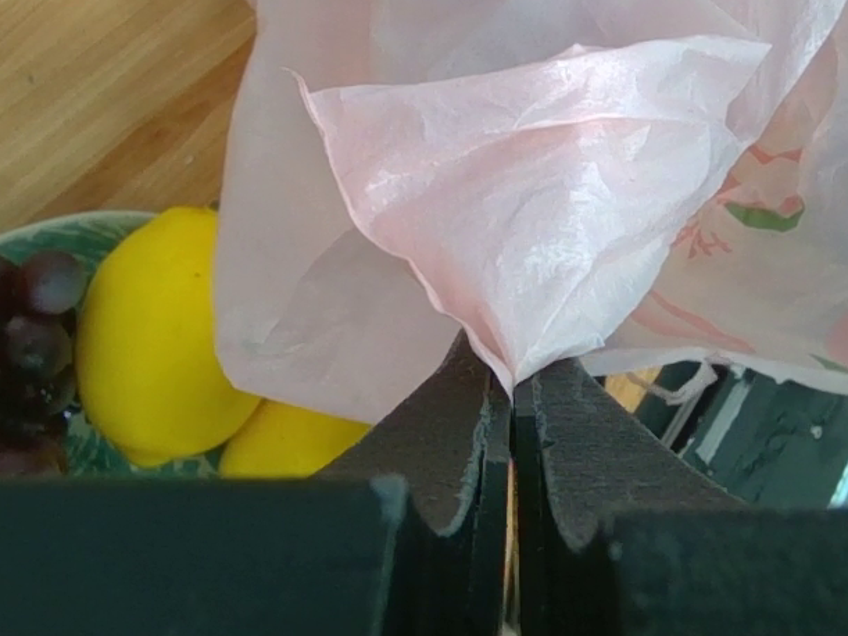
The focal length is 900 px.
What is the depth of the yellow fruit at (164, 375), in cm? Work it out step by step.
Physical span ≈ 7.6 cm
Edges: (131, 234), (183, 456)
Apparent span = √((183 − 131)² + (456 − 234)²) = 228 px
Distance from the camera = focal length × physical span / apparent span = 900 × 7.6 / 228 = 30.0 cm
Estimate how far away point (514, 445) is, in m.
0.094
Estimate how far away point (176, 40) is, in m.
0.374
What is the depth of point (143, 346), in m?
0.286
